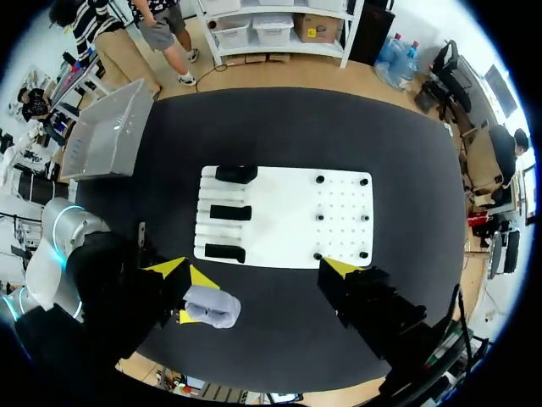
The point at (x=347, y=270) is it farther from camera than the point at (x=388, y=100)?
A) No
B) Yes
A) No
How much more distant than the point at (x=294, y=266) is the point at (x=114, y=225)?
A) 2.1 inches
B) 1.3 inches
A) 2.1 inches
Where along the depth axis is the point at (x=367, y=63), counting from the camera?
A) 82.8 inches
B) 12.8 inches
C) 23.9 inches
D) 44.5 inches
D) 44.5 inches
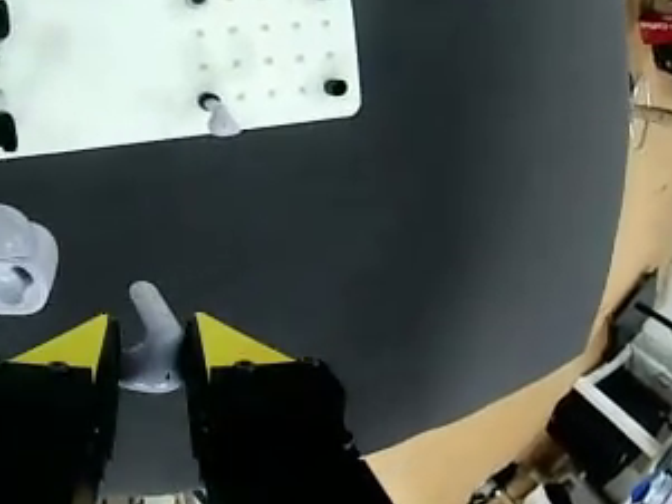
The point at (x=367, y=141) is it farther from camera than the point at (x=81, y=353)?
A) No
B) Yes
B) Yes
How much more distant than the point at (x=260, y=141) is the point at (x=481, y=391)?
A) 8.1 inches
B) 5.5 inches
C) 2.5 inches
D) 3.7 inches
A) 8.1 inches
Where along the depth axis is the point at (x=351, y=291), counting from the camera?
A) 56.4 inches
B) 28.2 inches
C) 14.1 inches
C) 14.1 inches
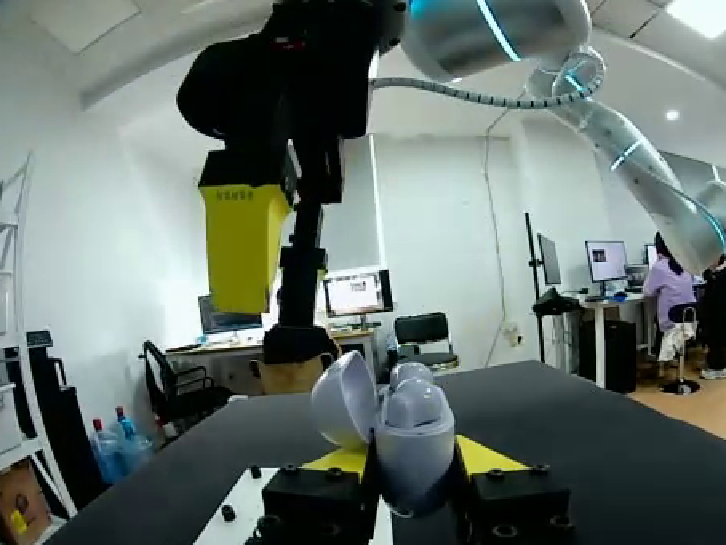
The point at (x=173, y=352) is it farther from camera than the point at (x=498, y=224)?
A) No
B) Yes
A) No
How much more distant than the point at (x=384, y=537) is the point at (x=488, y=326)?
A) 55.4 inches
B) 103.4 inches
B) 103.4 inches
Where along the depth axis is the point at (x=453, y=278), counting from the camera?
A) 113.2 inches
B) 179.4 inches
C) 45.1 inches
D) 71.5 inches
A) 113.2 inches
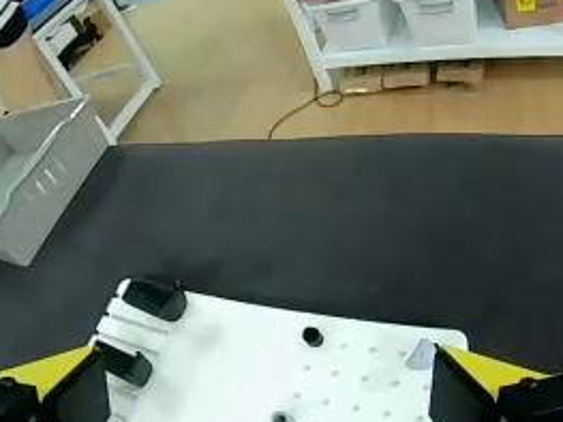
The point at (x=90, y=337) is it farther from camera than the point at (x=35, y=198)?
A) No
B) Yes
A) No
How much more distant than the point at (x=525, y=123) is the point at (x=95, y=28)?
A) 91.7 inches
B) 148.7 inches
A) 91.7 inches
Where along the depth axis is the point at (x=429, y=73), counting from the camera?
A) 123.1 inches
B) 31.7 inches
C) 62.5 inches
C) 62.5 inches
